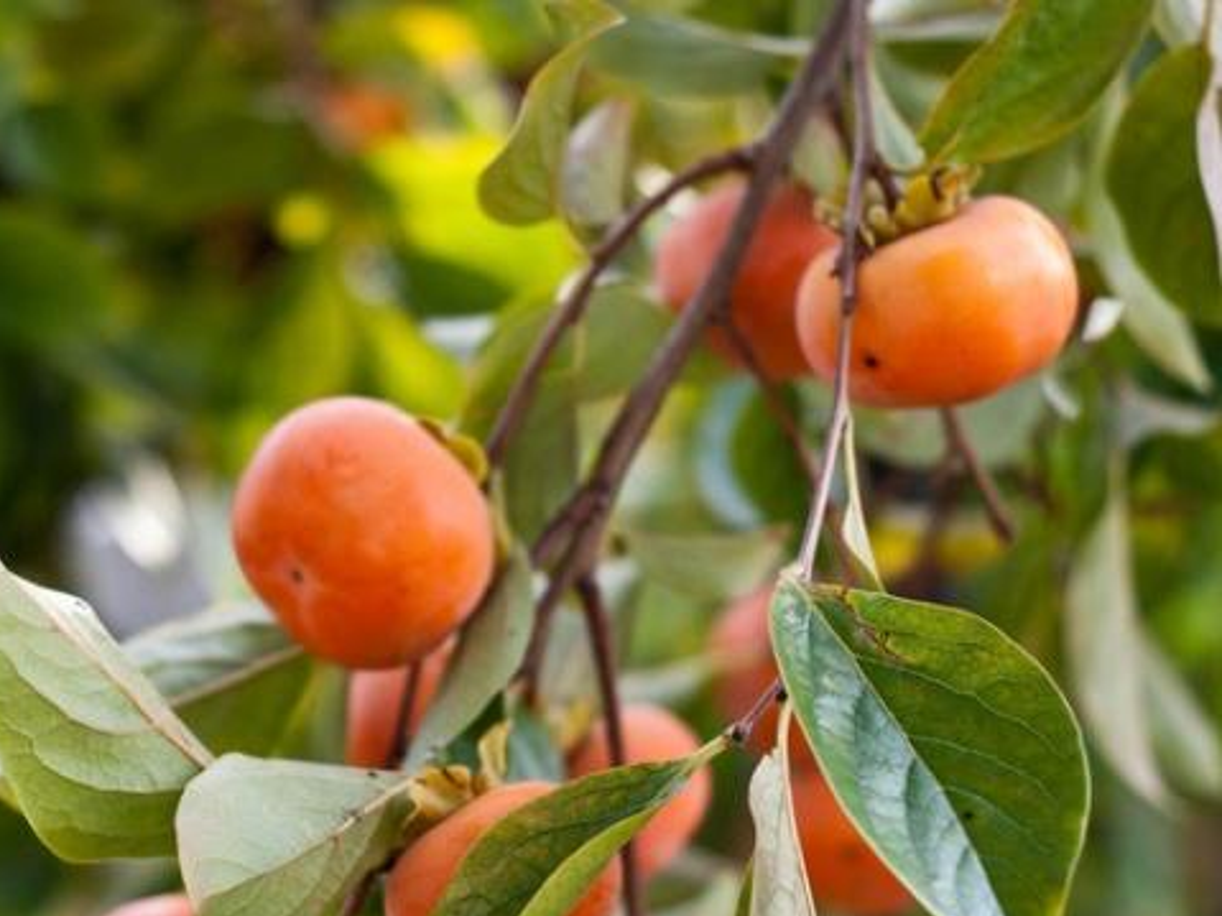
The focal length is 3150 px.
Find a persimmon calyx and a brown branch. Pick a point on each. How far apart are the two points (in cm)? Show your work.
Persimmon calyx: at (909, 205), depth: about 81.2 cm
Brown branch: at (588, 289), depth: about 87.8 cm
Gap in the image plane: about 8.2 cm
Depth gap = 87.8 - 81.2 = 6.6 cm
Total distance = sqrt(gap in the image plane^2 + depth gap^2) = sqrt(8.2^2 + 6.6^2) = 10.5 cm
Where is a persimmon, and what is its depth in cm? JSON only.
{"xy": [947, 307], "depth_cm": 78.0}
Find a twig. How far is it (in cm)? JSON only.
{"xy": [611, 738], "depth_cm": 86.8}
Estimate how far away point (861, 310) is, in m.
0.79
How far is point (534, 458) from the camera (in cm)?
94.4
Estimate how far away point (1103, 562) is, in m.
1.07
